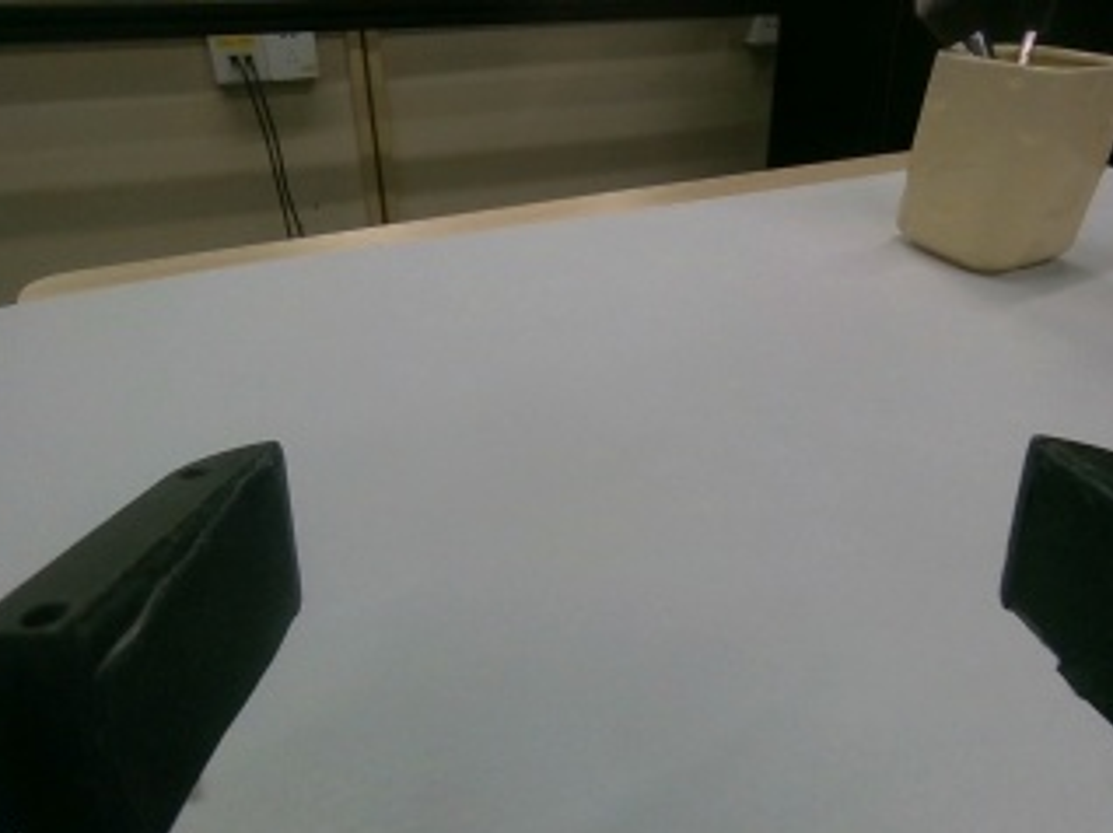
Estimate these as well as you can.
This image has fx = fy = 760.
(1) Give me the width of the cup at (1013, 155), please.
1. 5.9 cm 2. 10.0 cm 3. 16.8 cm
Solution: 2
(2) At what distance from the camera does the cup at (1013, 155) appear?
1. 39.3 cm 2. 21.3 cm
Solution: 1
